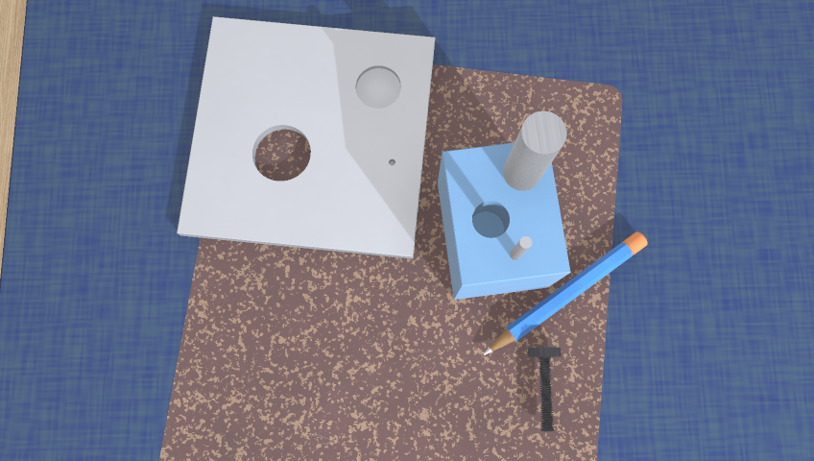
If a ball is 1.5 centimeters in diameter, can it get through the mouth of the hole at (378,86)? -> yes
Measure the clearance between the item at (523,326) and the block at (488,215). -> approx. 0.4 centimeters
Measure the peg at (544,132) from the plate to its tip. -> approx. 6.6 centimeters
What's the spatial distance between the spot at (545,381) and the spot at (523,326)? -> approx. 3.5 centimeters
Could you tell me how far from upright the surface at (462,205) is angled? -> approx. 90°
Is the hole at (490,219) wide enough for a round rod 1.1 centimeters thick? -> yes
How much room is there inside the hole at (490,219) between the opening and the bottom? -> approx. 2.5 centimeters
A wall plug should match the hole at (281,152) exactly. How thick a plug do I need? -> approx. 3.7 centimeters
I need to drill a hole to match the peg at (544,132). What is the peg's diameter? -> approx. 2.1 centimeters
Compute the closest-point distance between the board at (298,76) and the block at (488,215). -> approx. 1.1 centimeters
